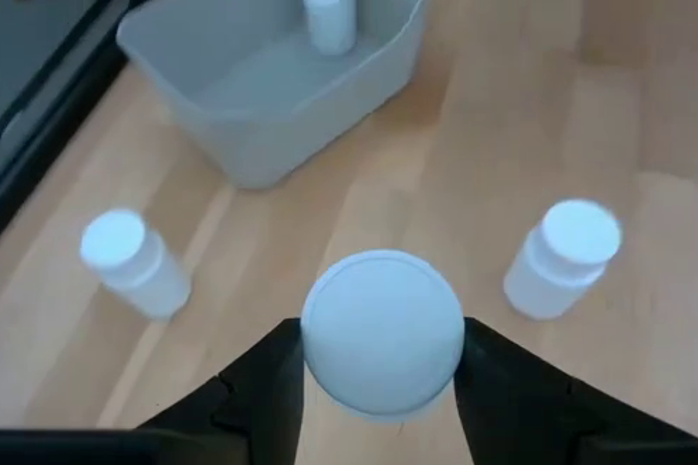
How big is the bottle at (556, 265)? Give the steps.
Real size ≈ 7.4 cm
Opposite edges: (519, 311), (604, 207)
Size in pixels = sqrt((604 - 519)^2 + (311 - 207)^2) = 134 px
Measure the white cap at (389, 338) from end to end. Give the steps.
Real size ≈ 3.4 cm
Opposite edges: (324, 273), (442, 391)
Size in pixels = sqrt((442 - 324)^2 + (391 - 273)^2) = 167 px
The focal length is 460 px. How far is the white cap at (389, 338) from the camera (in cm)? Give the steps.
Depth = focal length * real size / size in pixels = 460 * 3.4 / 167 = 9.4 cm
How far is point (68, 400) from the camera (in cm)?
27.1
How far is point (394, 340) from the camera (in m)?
0.094
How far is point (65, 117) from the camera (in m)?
0.371
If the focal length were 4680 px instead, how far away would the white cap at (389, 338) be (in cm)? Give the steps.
Depth = focal length * real size / size in pixels = 4680 * 3.4 / 167 = 95.3 cm
